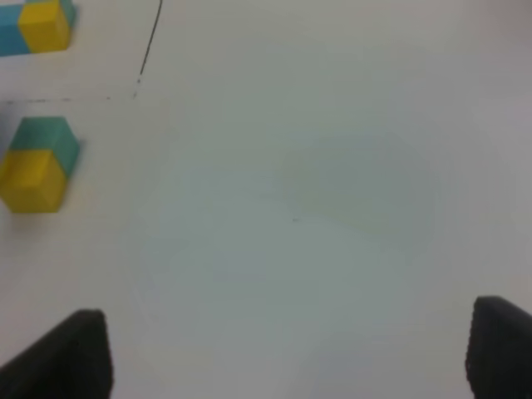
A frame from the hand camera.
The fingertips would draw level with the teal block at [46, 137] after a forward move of 10.4 inches.
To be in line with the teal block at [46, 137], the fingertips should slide 6.5 inches to the left.
